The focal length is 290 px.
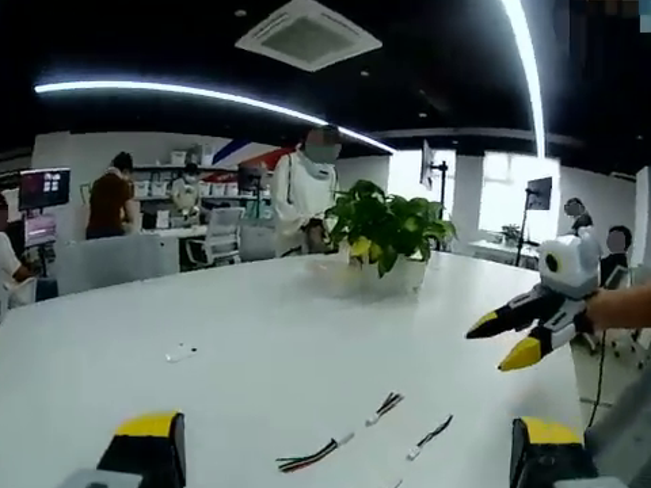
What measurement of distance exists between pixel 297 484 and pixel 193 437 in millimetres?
130

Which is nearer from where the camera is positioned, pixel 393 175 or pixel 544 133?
pixel 544 133

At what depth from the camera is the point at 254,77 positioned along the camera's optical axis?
3.556m

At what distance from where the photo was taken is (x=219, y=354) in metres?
0.431

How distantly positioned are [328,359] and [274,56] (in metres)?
3.087

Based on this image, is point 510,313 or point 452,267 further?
point 452,267

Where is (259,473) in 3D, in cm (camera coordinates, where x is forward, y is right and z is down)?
(20.0, -6.9, 21.0)

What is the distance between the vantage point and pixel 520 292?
90.1 cm

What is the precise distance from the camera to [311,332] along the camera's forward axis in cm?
53.8

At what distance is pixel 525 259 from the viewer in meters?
2.570

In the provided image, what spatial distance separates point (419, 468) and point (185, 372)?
13.78 inches

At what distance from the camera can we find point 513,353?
23.1cm

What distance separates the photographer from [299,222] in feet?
5.020

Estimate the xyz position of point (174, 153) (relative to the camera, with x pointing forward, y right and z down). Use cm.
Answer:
(500.4, -304.1, -189.6)

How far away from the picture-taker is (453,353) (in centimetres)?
45.1

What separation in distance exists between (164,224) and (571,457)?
17.975ft

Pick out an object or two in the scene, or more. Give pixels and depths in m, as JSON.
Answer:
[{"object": "broad white round-edged table", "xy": [128, 370], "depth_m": 0.342}, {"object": "white pot", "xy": [393, 279], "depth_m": 0.782}]
